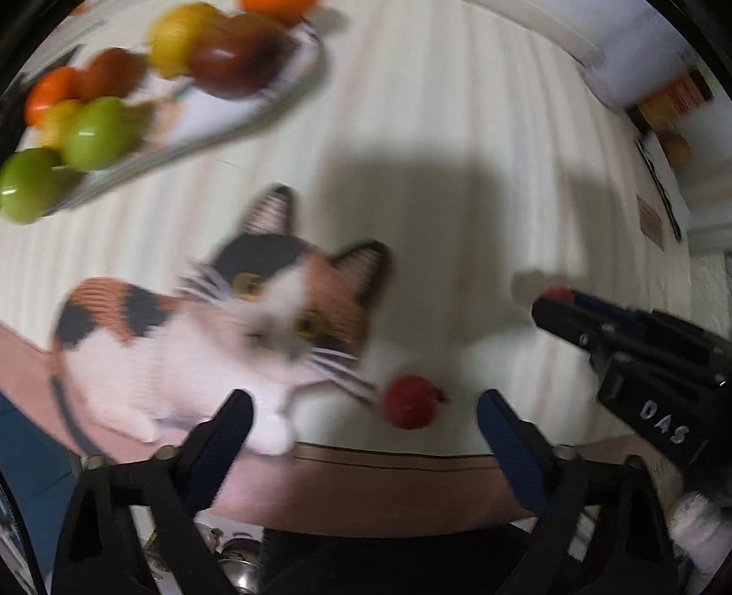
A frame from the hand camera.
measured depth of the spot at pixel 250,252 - 0.157 m.
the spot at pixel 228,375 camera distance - 0.153 m.
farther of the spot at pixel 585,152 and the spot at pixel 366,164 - The spot at pixel 585,152.
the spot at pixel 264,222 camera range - 0.159 m.
